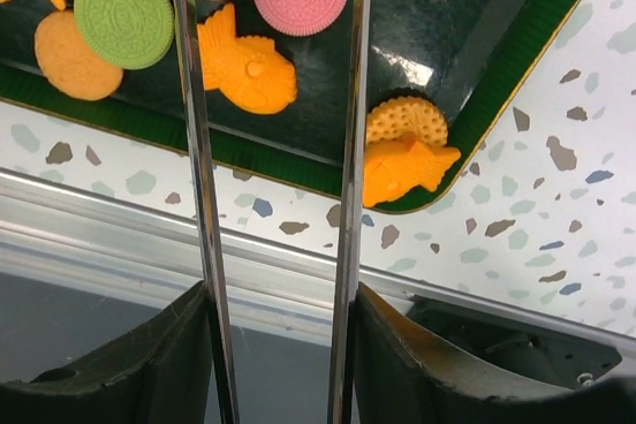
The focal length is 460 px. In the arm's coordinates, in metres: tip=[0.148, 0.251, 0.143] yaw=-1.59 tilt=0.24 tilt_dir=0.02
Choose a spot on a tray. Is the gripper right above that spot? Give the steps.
Tray: at (464, 22)
Where the gripper would land: (286, 129)
Gap right in the picture ~ 0.088 m
Gap up in the picture ~ 0.057 m
Picture right, in the arm's axes = (cos(yaw), sin(yaw)) = (cos(-1.59), sin(-1.59)) = (-0.019, -1.000)
Picture up, in the arm's axes = (-sin(yaw), cos(yaw)) = (1.000, -0.019)
Move = gap right * picture right + gap up * picture up = 0.088 * (-0.019, -1.000) + 0.057 * (1.000, -0.019) = (0.055, -0.089) m
Target = tip + move = (0.148, 0.251) + (0.055, -0.089) = (0.203, 0.162) m
Length of the move = sqrt(0.055**2 + (-0.089)**2) = 0.105 m
Lined up (within 0.02 m)? 0.105 >= 0.02, so no
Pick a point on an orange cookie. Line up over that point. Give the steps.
Orange cookie: at (73, 68)
Where the gripper would land: (286, 129)
Gap right in the picture ~ -0.107 m
Gap up in the picture ~ 0.038 m
Picture right, in the arm's axes = (cos(yaw), sin(yaw)) = (cos(-1.59), sin(-1.59)) = (-0.019, -1.000)
Picture up, in the arm's axes = (-sin(yaw), cos(yaw)) = (1.000, -0.019)
Move = gap right * picture right + gap up * picture up = -0.107 * (-0.019, -1.000) + 0.038 * (1.000, -0.019) = (0.040, 0.106) m
Target = tip + move = (0.148, 0.251) + (0.040, 0.106) = (0.188, 0.357) m
Length of the move = sqrt(0.040**2 + 0.106**2) = 0.113 m
Lined up already (within 0.02 m)? 0.113 >= 0.02, so no
